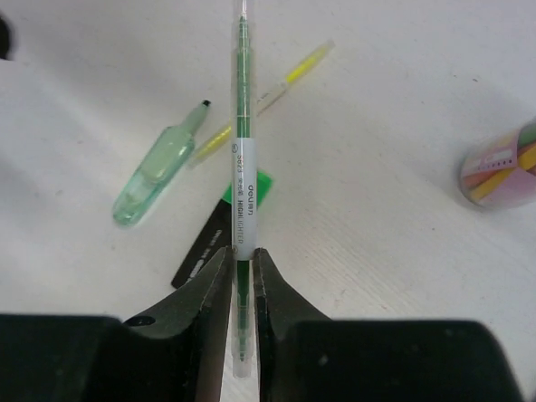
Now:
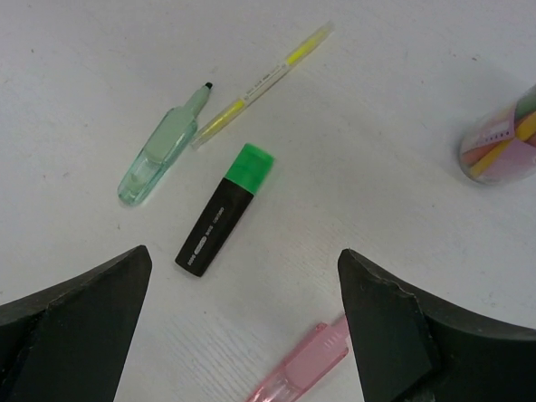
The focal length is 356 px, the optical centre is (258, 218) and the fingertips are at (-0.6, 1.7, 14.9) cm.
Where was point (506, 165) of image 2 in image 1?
[508, 192]
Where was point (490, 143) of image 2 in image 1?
[492, 169]
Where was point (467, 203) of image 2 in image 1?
[468, 226]
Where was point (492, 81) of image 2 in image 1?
[493, 103]
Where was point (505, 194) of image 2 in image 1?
[507, 218]
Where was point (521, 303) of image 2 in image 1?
[520, 329]
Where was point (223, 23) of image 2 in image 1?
[221, 38]
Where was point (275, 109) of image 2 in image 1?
[274, 128]
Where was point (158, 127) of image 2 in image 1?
[155, 146]
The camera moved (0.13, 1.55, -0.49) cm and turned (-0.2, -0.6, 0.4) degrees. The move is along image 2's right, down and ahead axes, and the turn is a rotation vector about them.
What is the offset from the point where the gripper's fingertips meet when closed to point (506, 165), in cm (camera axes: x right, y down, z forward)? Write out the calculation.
Same point in image 1: (508, 192)
Lens distortion: small
With the camera's turn undone = (508, 192) rotated by (0.2, 0.6, -0.4) degrees = (513, 189)
Disparity in y = 189 − 165 = 24 px
Pixels from centre = 189 − 218 = -29 px
Depth = (focal length × move down − pixels from centre × move ahead) ÷ disparity = (356 × 1.55 − (-29) × (-0.49)) ÷ 24 = (551.8 − 14.21) ÷ 24 = 537.59 ÷ 24 = 22.4 cm
Right of the camera ≈ 15.9 cm
Down from the camera ≈ -3.4 cm
Offset = (right, down, depth) − fingertips = (15.9, -3.4, 22.4) − (-0.6, 1.7, 14.9) = (16.5, -5.1, 7.5) cm
Between the fingers? no
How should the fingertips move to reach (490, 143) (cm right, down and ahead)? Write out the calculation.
Same point in image 1: (492, 169)
Lens distortion: small
With the camera's turn undone = (492, 169) rotated by (0.2, 0.6, -0.4) degrees = (497, 166)
Disparity in y = 166 − 143 = 23 px
Pixels from centre = 166 − 218 = -52 px
Depth = (focal length × move down − pixels from centre × move ahead) ÷ disparity = (356 × 1.55 − (-52) × (-0.49)) ÷ 23 = (551.8 − 25.48) ÷ 23 = 526.32 ÷ 23 = 22.9 cm
Right of the camera ≈ 15.1 cm
Down from the camera ≈ -4.9 cm
Offset = (right, down, depth) − fingertips = (15.1, -4.9, 22.9) − (-0.6, 1.7, 14.9) = (15.7, -6.6, 8.0) cm
Between the fingers? no
